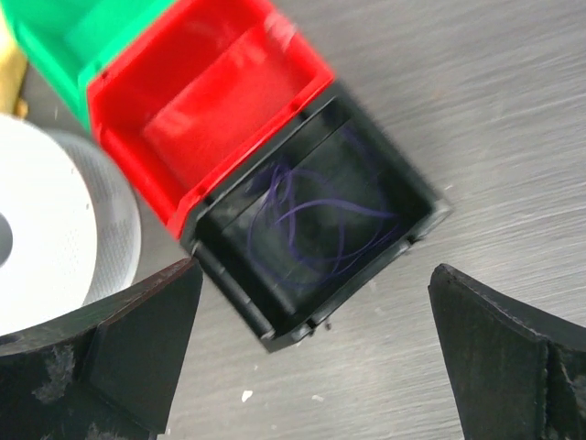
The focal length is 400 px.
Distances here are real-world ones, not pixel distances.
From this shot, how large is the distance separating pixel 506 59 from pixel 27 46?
412mm

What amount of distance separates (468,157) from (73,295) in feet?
1.111

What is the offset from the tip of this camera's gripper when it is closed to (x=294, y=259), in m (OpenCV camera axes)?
(-0.006, 0.016, 0.204)

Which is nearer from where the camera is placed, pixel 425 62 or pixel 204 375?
pixel 425 62

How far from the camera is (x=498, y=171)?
0.326 meters

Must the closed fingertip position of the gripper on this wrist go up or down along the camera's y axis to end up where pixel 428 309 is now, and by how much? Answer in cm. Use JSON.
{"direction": "down", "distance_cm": 5.8}

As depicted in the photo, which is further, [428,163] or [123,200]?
[123,200]

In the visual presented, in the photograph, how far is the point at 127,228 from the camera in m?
0.382

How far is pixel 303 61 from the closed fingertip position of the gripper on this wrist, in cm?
18.3

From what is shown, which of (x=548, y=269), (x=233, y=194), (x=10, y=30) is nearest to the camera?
(x=233, y=194)

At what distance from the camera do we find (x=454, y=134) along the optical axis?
1.090 feet

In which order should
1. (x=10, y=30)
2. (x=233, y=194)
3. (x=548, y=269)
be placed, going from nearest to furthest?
1. (x=233, y=194)
2. (x=548, y=269)
3. (x=10, y=30)

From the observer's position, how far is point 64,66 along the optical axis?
0.352m

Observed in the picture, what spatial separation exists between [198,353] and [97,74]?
24.6 centimetres

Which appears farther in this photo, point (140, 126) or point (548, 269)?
point (140, 126)

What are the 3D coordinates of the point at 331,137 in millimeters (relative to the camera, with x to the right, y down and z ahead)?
(35, -73, 347)

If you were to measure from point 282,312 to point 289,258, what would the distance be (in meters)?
0.047

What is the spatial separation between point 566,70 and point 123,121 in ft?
1.242

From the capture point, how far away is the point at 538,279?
0.319m

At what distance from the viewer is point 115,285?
38.3 cm

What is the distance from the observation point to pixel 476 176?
0.329 meters

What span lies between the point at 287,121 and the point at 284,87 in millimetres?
92

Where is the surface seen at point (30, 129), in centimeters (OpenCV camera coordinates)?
(-20.3, -7.0, 32.2)

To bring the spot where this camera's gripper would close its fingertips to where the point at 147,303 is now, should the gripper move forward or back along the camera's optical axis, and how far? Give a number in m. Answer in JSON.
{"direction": "back", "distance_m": 0.040}

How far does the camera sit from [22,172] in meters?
0.324

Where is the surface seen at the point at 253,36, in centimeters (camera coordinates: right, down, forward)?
(-3.5, -16.4, 35.8)

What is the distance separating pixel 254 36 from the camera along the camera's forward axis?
1.174 ft
